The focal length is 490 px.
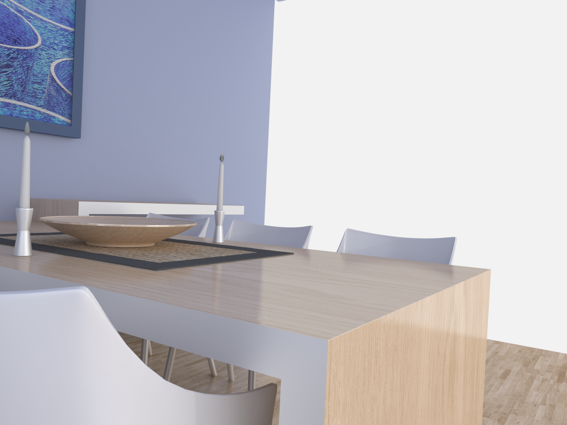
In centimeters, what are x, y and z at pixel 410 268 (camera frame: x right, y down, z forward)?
(36, 16, 140)

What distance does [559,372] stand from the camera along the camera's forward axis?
2.76 meters

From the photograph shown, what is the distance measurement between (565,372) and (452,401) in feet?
6.71

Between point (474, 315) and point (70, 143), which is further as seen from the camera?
point (70, 143)

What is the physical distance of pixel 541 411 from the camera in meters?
2.20

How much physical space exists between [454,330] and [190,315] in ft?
2.21

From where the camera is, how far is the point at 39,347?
54cm

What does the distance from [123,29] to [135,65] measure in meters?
0.23

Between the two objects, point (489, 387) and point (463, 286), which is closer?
point (463, 286)

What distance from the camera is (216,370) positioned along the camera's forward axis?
253cm

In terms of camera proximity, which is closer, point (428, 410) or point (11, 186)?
point (428, 410)

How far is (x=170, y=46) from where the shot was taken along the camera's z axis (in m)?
3.44

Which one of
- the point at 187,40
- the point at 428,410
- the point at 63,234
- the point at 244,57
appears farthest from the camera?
the point at 244,57

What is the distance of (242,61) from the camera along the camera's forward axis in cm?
409

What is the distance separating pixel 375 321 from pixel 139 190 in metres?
2.78

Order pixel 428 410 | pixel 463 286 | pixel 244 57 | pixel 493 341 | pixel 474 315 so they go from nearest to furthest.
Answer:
pixel 428 410 → pixel 463 286 → pixel 474 315 → pixel 493 341 → pixel 244 57

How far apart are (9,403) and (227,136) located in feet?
11.6

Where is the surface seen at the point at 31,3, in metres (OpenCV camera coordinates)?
(-1.31, -1.09, 2.55)

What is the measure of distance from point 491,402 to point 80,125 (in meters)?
2.59

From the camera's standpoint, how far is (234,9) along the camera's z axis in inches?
157

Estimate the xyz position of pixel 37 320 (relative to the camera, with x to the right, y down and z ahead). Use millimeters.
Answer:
(-265, 117, 529)

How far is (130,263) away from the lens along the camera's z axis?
1198 millimetres

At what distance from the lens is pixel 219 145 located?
3.91 metres
